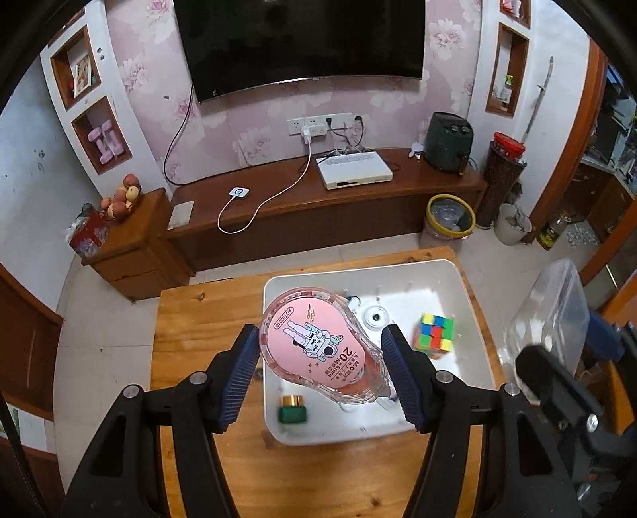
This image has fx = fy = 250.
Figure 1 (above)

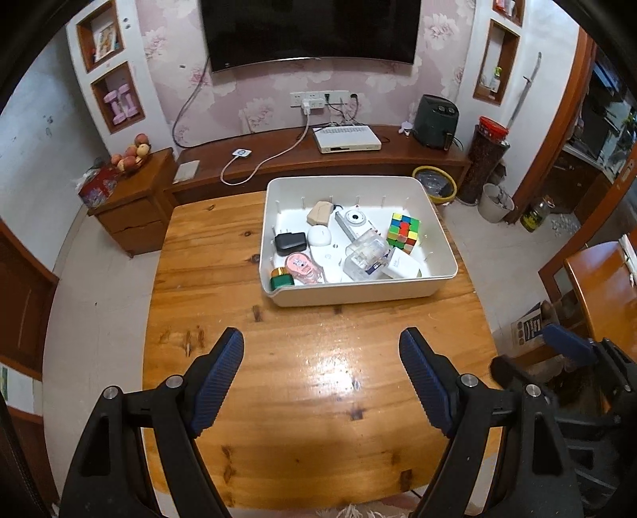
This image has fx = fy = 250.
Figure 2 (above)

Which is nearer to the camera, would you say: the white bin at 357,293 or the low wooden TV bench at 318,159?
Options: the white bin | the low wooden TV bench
the white bin
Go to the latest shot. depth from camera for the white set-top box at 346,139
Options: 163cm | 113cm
113cm
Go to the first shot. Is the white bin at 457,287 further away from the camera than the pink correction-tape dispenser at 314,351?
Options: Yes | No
Yes
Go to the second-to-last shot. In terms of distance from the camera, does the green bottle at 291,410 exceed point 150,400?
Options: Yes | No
Yes
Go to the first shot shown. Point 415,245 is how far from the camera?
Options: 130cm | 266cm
130cm
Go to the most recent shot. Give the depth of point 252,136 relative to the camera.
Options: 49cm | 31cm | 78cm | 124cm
124cm
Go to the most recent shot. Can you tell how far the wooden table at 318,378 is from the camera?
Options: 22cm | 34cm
34cm
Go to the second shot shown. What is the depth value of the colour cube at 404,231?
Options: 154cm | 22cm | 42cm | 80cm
42cm
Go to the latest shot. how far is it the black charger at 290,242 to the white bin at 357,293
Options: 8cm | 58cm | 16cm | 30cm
16cm
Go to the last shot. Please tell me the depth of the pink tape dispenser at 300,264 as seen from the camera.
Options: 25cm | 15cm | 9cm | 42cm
42cm
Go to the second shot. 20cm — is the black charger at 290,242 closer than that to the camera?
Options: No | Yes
No
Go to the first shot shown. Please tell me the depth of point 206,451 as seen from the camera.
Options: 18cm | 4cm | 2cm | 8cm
4cm
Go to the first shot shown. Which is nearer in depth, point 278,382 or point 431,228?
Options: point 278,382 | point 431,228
point 278,382
